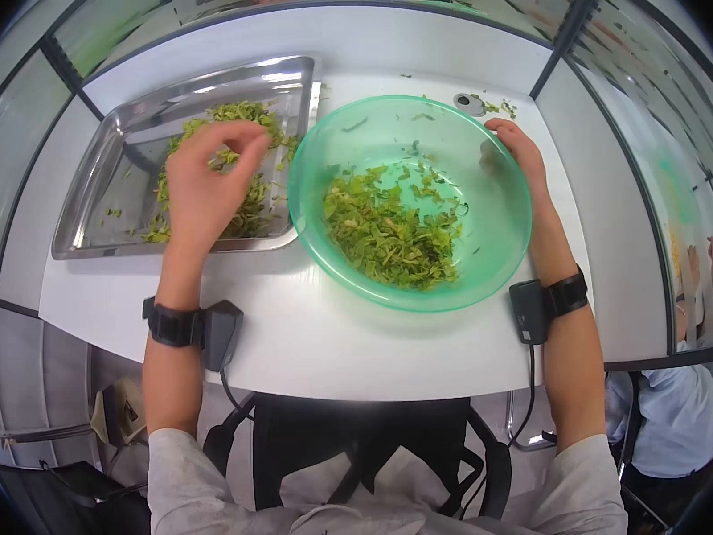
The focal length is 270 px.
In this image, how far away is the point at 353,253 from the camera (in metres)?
0.269

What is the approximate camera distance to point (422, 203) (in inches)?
12.12

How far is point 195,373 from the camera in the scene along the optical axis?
0.764ft

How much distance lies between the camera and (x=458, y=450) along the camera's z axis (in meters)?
0.479

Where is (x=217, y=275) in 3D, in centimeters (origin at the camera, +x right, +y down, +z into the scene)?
(-15.7, 1.0, 28.2)

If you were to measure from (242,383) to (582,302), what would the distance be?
15.37 inches

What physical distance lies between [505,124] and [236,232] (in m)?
0.333

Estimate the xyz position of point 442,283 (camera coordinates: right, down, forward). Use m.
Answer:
(0.087, 0.016, 0.267)

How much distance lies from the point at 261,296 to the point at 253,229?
77 millimetres

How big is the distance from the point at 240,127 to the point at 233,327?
172 millimetres

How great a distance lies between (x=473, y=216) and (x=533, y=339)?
6.23 inches

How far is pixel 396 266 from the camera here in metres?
0.270

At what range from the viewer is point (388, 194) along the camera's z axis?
30.8 cm

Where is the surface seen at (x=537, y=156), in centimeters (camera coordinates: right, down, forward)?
(20.5, -12.4, 24.0)

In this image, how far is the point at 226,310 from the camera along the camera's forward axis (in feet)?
0.752

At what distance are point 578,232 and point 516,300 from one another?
0.189 meters

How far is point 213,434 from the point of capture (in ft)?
1.125

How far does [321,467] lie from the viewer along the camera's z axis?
0.380 meters
